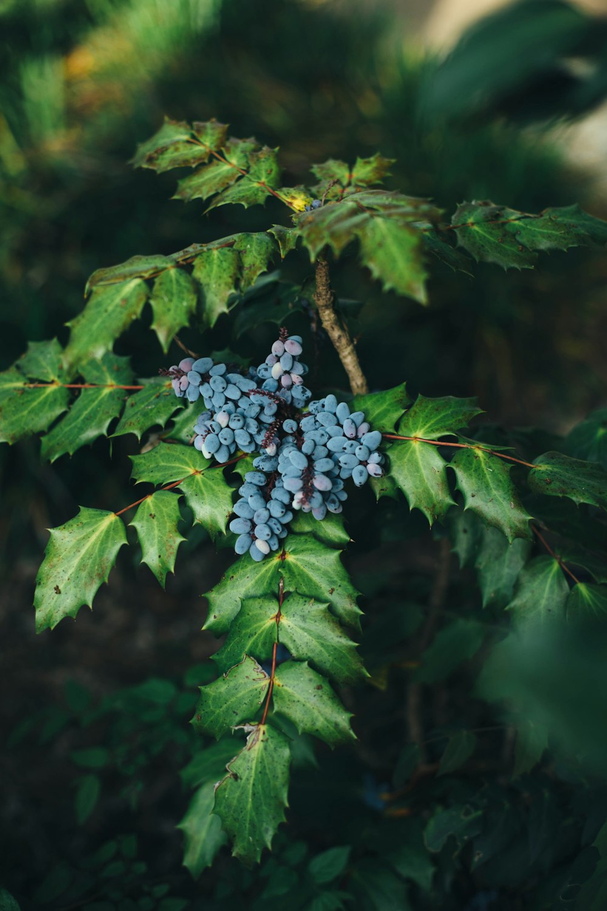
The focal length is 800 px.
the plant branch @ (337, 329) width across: 12 millimeters
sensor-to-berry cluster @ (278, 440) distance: 459 millimeters
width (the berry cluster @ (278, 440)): 112 millimeters
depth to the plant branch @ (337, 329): 498 millimeters
